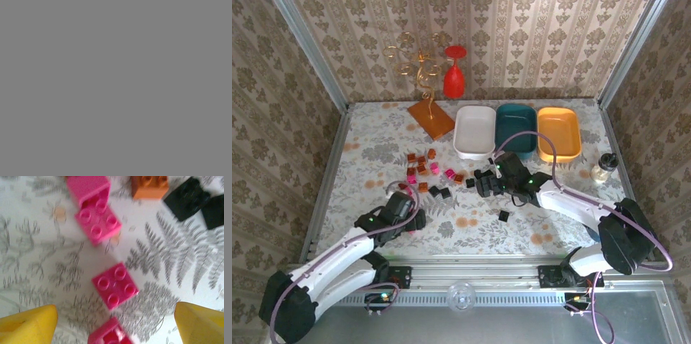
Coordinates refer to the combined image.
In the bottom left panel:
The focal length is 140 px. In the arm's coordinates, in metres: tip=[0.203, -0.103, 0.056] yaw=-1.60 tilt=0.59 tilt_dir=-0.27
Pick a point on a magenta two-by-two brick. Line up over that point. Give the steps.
Magenta two-by-two brick: pixel (115, 285)
Where the gripper would land: (111, 304)
Gap right in the image: about 0.004 m
Gap up in the image: about 0.015 m
Image right, in the arm's axes = (cos(yaw), sin(yaw)) = (cos(-1.60), sin(-1.60)) = (-0.029, -1.000)
Image up, in the arm's axes = (-sin(yaw), cos(yaw)) = (1.000, -0.029)
Move = gap right * image right + gap up * image up = 0.004 * (-0.029, -1.000) + 0.015 * (1.000, -0.029) = (0.015, -0.004) m
Target = tip + move = (0.203, -0.103) + (0.015, -0.004) = (0.218, -0.107) m
Distance to move = sqrt(0.015^2 + (-0.004)^2) = 0.016 m
Lined up already (within 0.02 m)? 0.016 < 0.02, so yes
